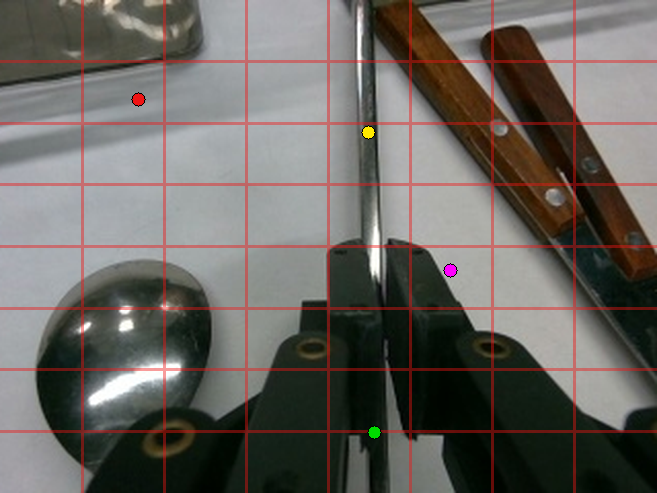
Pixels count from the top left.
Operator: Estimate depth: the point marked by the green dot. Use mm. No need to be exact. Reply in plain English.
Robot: 85 mm or so.
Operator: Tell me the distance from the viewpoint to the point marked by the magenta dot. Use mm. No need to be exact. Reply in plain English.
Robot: Around 128 mm.
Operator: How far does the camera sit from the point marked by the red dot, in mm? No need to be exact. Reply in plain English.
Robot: It's 137 mm away.
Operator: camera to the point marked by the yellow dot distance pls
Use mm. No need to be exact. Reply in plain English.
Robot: Around 135 mm.
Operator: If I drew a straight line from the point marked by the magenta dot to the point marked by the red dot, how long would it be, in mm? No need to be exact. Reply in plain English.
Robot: Roughly 107 mm.
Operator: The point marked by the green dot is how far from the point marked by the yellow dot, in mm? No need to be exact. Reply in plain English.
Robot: Approximately 86 mm.
